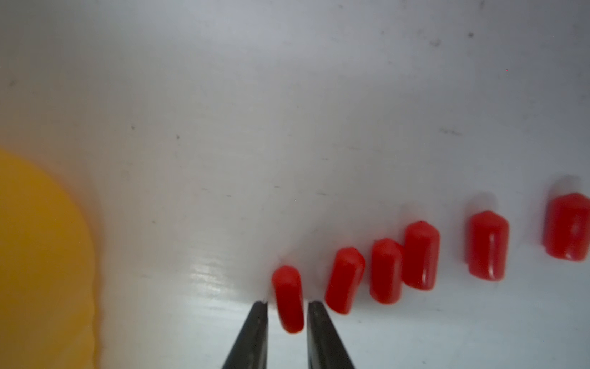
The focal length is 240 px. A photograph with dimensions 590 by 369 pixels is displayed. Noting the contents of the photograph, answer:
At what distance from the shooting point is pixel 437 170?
0.096m

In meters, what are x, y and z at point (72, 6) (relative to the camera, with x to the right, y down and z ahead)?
(-0.073, -0.054, 0.073)

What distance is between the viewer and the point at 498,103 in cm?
9.2

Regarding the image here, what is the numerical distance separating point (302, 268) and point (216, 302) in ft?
0.130

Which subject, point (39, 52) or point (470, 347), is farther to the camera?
point (470, 347)

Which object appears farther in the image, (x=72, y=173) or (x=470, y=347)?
(x=470, y=347)

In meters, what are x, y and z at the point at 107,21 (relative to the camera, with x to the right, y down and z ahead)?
(-0.062, -0.050, 0.075)

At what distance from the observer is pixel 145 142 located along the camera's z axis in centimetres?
8.5

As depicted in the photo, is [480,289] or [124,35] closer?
[124,35]

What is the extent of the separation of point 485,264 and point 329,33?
0.099 m

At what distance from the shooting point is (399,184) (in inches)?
3.79

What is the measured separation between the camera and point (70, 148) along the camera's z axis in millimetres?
83

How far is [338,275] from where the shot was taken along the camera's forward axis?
0.097m

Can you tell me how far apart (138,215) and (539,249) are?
164mm

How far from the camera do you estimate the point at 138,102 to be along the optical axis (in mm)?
82

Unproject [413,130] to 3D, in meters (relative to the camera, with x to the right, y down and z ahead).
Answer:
(0.044, -0.019, 0.092)

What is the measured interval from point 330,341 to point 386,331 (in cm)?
5.0

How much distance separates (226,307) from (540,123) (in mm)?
140

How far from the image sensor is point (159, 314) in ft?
0.333

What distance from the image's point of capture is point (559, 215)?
9.9 cm

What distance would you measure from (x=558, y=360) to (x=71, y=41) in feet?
0.770
